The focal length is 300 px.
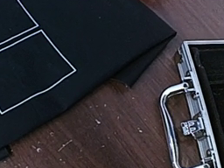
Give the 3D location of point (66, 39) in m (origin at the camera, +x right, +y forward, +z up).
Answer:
(-0.052, 0.340, 0.052)

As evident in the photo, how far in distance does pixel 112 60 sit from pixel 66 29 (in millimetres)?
68

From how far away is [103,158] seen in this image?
0.30 m

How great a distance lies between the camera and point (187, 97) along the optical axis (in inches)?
13.72

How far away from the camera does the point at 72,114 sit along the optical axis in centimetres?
31.3

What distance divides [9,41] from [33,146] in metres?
0.12

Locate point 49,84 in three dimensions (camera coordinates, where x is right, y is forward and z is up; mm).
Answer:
(-66, 309, -1)

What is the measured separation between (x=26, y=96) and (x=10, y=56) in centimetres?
5.3

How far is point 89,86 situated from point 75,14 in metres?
0.10

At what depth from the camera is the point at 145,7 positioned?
15.10 inches

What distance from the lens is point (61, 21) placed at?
0.35 meters

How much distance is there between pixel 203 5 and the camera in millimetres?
437

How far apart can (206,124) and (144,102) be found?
0.08m

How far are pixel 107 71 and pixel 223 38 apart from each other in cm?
20.1

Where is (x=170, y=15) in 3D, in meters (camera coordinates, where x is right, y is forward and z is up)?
(0.084, 0.410, 0.095)

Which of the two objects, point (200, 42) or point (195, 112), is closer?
point (195, 112)

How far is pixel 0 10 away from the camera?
34.0cm

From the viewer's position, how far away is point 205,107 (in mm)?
318

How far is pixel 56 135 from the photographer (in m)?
0.30
